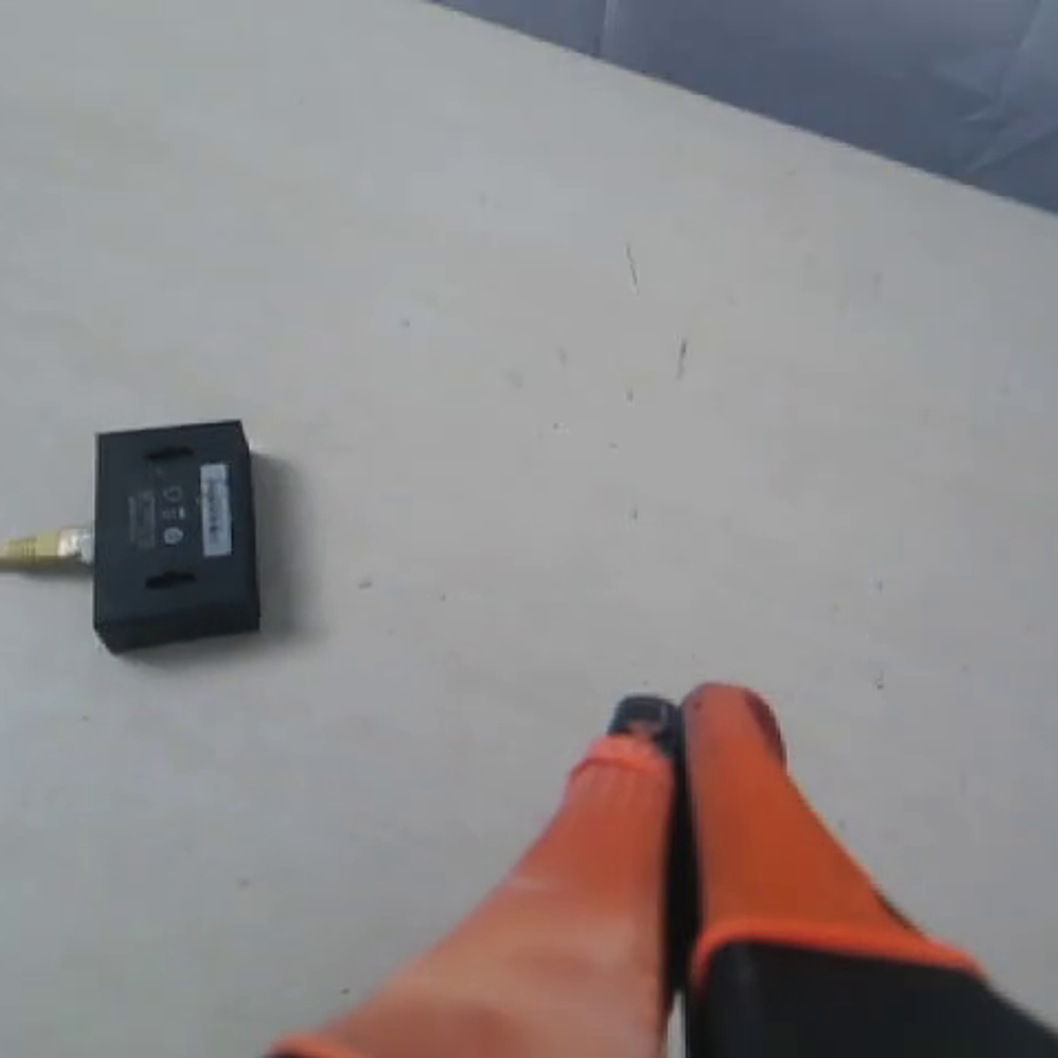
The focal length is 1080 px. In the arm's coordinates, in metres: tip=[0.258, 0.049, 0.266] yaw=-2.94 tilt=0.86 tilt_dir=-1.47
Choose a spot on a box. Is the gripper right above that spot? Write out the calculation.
Box: at (177, 532)
Where the gripper would land: (554, 984)
Gap right in the picture ≈ -0.151 m
Gap up in the picture ≈ 0.149 m
Picture right, in the arm's axes = (cos(yaw), sin(yaw)) = (cos(-2.94), sin(-2.94)) = (-0.980, -0.200)
Picture up, in the arm's axes = (-sin(yaw), cos(yaw)) = (0.200, -0.980)
Move = gap right × picture right + gap up × picture up = -0.151 × (-0.980, -0.200) + 0.149 × (0.200, -0.980) = (0.178, -0.116) m
New position = tip + move = (0.258, 0.049) + (0.178, -0.116) = (0.436, -0.067) m
Distance to move = √(0.178² + (-0.116)²) = 0.212 m
Lined up (within 0.02 m)? 0.212 ≥ 0.02, so no
